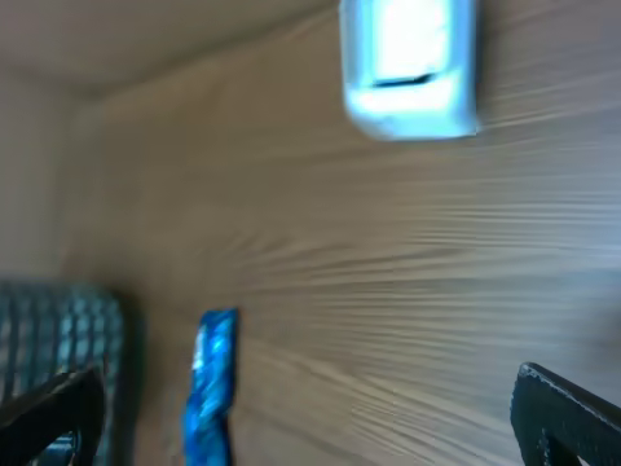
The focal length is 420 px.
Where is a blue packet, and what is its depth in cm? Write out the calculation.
Location: (214, 355)
Edge pixels: (192, 386), (233, 388)
Apparent size = sqrt((233 - 192)^2 + (388 - 386)^2) = 41 px
Real size: about 4.8 cm
Distance = focal length * real size / apparent size = 420 * 4.8 / 41 = 49.2 cm
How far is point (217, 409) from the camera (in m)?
0.474
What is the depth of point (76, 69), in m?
0.744
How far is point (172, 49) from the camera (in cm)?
62.3
